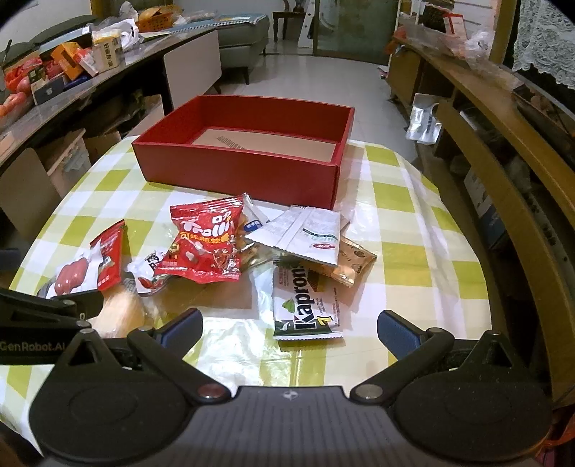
Q: Calculate the distance from the spot at (291, 242) to the snack packets at (201, 248). (in centimetres) Tell me briefly.
A: 7.9 centimeters or so.
Q: If you measured straight from the spot at (490, 291) to the spot at (409, 249) with a ruler, what would you get? (in centimetres) Tell me briefly.
A: approx 29.4 centimeters
Q: How far is the spot at (267, 334) from the spot at (484, 218)? (in centimetres) Tell me briefly.
A: Approximately 55.7 centimeters.
Q: Who's farther from the camera here, the spot at (409, 249) or the snack packets at (201, 248)? Tell me briefly.
A: The spot at (409, 249), I'd say.
Q: Of the spot at (490, 291) and the spot at (78, 242), which is a longer way from the camera? Tell me briefly.
A: That's the spot at (490, 291).
Q: Tell me whether the spot at (484, 218) is closer to the camera than the spot at (291, 242). Answer yes or no.
A: No
